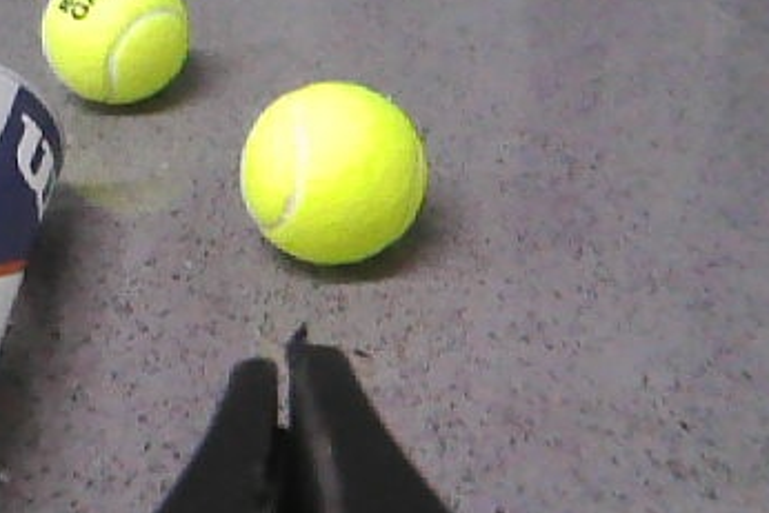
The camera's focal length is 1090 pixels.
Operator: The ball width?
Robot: Looks like 2.6 inches.
